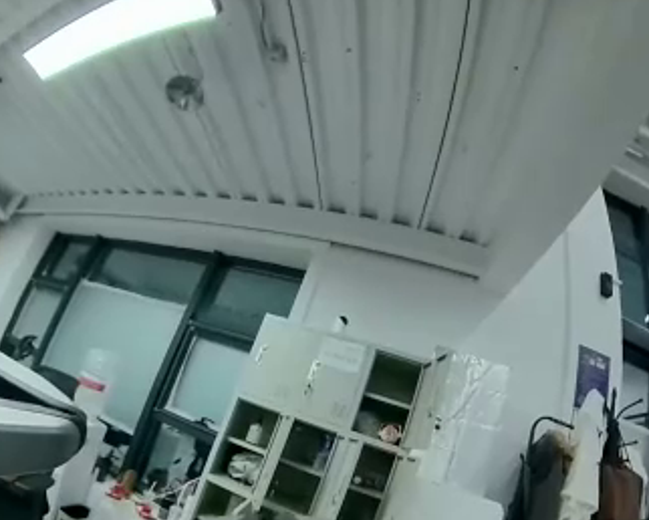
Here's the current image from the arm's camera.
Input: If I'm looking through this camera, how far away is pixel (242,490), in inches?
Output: 46.3 in.
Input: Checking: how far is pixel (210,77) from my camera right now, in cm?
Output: 176.8 cm.
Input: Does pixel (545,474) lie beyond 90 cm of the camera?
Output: Yep.
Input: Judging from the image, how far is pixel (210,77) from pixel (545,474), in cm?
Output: 288.5 cm.
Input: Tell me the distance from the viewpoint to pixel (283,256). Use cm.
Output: 268.3 cm.
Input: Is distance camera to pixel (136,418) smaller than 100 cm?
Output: Nope.
